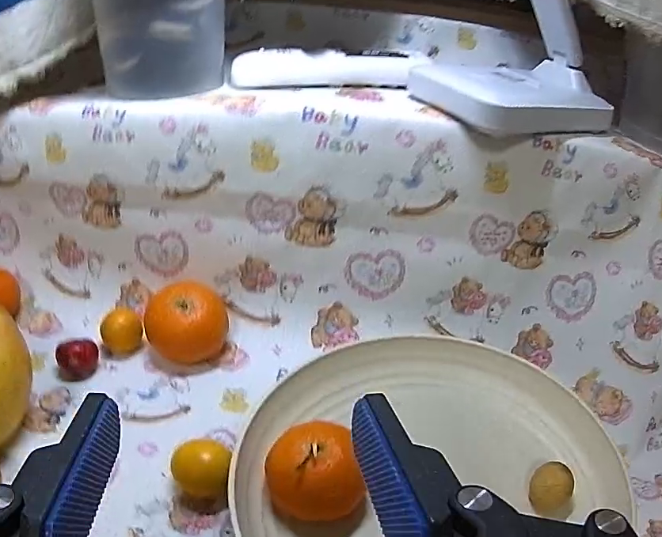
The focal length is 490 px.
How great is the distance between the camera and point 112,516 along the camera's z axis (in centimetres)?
18.5

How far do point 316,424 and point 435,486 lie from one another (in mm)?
126

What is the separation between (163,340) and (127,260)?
0.07 m

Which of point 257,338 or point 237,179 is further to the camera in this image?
point 257,338

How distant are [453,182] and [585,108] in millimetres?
101

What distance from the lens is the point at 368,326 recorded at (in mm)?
305

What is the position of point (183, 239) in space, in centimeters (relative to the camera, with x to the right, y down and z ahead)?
(-9.0, -1.8, 28.7)

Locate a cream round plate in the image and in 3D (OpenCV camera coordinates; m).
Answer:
(554, 400), at (0.130, 0.072, 0.249)

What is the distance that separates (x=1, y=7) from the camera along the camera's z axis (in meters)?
0.21

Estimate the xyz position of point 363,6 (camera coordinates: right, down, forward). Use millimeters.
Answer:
(32, -196, 329)

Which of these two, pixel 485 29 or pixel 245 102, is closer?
pixel 245 102

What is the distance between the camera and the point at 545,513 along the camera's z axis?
0.665ft

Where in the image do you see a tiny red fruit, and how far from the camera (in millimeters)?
(77, 358), 249 millimeters

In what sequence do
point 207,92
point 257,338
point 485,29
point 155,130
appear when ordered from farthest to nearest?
point 485,29 → point 257,338 → point 207,92 → point 155,130

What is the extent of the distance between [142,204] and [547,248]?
25.0 centimetres

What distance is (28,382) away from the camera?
20.5cm

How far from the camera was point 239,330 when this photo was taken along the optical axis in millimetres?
303

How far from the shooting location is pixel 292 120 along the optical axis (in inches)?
10.08

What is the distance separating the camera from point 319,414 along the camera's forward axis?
0.811 feet
